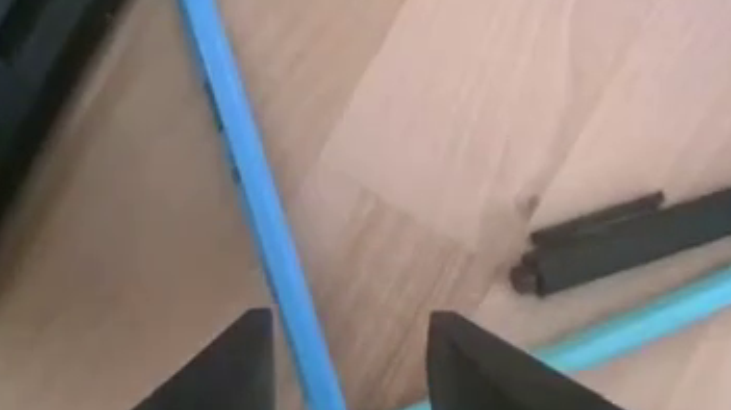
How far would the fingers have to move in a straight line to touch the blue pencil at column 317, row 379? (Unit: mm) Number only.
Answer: 30
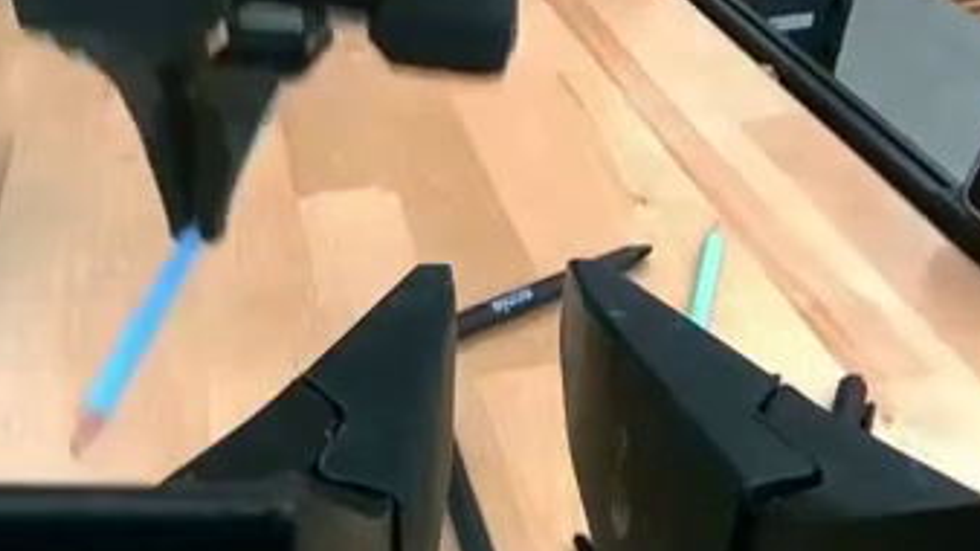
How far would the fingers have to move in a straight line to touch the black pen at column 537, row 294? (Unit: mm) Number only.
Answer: 279
